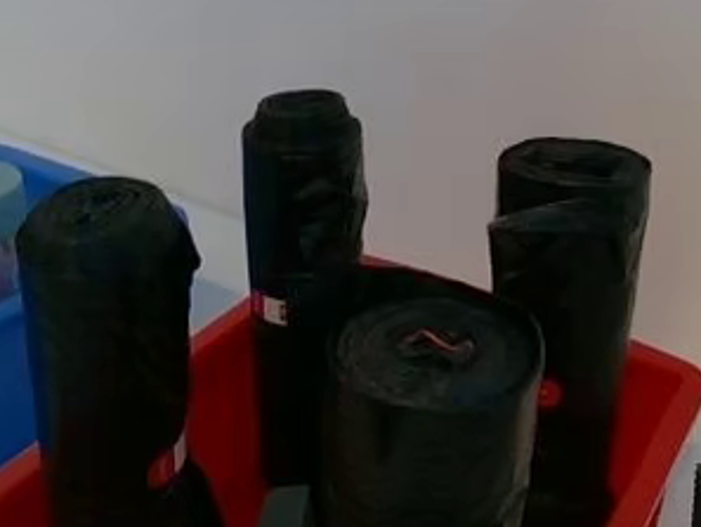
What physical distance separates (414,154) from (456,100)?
43mm

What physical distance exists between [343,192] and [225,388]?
0.098 m

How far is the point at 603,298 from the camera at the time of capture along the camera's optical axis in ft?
0.892

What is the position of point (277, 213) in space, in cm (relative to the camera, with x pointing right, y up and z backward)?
(-2.3, 1.7, -31.3)

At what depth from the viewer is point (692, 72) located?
384mm

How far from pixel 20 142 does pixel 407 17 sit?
0.341m

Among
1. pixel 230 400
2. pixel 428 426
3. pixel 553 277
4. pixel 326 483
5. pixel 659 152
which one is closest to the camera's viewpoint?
pixel 428 426

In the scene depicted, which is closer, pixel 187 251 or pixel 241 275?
pixel 187 251

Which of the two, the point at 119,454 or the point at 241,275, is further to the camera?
the point at 241,275

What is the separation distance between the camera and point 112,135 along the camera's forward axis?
2.062ft

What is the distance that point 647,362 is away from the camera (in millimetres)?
346

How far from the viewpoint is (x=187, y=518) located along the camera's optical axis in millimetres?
285

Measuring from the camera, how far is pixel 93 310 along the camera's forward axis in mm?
232

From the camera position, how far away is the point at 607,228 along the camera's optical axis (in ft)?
0.850

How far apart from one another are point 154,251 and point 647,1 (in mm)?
254

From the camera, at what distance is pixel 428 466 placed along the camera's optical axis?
0.592 ft

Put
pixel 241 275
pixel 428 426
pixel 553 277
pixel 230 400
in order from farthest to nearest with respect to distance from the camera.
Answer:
pixel 241 275, pixel 230 400, pixel 553 277, pixel 428 426

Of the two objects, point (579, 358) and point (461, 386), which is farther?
point (579, 358)

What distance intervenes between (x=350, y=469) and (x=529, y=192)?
0.110 metres

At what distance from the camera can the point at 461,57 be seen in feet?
1.474

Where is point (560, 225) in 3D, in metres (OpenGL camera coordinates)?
(0.060, 0.011, -0.259)

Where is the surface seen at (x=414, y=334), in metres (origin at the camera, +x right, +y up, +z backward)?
(0.014, -0.015, -0.197)

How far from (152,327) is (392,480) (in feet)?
0.279
